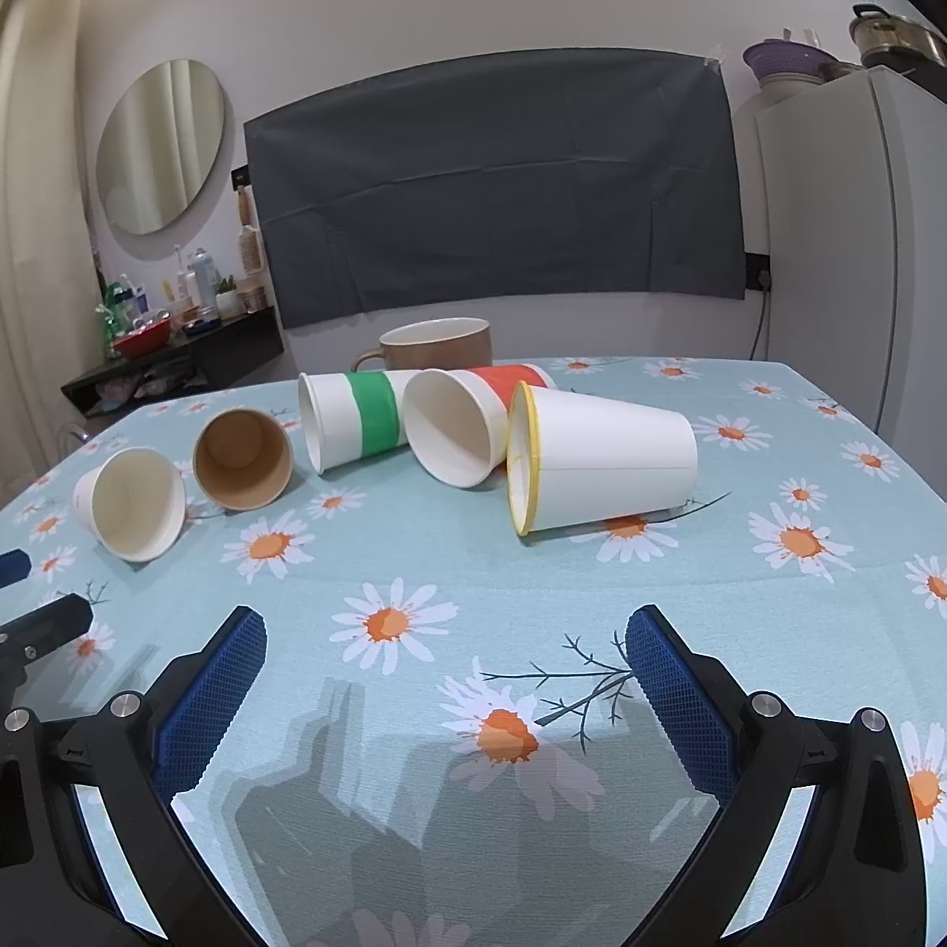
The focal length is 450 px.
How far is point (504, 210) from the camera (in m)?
0.830
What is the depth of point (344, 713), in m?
0.151
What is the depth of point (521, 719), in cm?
14.0
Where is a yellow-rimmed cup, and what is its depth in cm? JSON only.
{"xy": [585, 458], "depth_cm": 19.2}
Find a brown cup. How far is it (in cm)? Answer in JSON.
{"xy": [439, 343], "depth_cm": 34.4}
